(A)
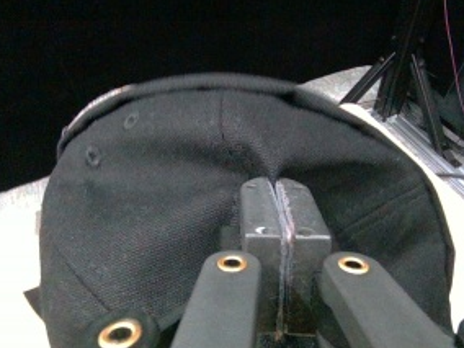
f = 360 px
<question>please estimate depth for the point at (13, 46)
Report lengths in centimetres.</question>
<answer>90</answer>
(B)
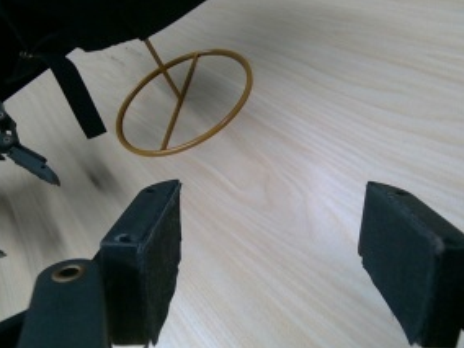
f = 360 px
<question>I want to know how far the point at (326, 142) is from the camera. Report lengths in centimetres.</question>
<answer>28</answer>
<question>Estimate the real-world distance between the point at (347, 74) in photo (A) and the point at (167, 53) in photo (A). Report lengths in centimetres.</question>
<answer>73</answer>
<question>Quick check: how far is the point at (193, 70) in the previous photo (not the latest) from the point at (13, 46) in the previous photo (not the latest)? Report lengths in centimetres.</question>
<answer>49</answer>
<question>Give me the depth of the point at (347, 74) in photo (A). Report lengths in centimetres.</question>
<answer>140</answer>
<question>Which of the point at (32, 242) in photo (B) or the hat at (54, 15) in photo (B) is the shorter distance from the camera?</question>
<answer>hat at (54, 15) in photo (B)</answer>
